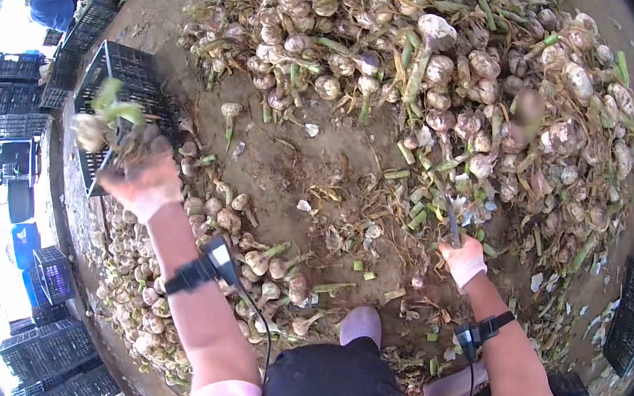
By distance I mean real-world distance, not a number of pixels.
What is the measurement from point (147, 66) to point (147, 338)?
0.881 metres

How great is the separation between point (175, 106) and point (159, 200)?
0.505m

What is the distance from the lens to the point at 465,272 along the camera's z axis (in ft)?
1.189

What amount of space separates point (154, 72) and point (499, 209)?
1066 millimetres

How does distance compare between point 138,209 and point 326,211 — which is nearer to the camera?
point 138,209

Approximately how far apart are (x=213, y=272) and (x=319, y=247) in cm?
27.1

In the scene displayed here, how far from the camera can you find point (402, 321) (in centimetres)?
48.1

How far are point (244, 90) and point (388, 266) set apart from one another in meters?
0.536

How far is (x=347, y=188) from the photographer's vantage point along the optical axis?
50.4 cm

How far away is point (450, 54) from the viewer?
1.026ft

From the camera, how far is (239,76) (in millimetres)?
563

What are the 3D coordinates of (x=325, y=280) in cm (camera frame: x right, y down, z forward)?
(2.1, 18.5, 53.2)

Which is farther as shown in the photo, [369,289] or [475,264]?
[369,289]

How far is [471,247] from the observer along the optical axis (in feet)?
1.237

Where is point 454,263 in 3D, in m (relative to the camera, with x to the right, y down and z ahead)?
(0.246, 0.115, 0.382)

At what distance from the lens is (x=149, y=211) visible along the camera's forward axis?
0.277m

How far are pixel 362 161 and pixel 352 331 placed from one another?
361 millimetres

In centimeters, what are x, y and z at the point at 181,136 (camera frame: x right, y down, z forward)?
(-38.4, -17.8, 61.3)

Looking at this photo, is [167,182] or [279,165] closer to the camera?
[167,182]

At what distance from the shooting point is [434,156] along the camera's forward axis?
1.474 ft

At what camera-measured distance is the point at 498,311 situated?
11.15 inches

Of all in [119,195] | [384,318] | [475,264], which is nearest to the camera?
[119,195]

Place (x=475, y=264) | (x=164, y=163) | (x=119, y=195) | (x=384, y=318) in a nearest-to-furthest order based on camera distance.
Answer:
(x=119, y=195)
(x=164, y=163)
(x=475, y=264)
(x=384, y=318)
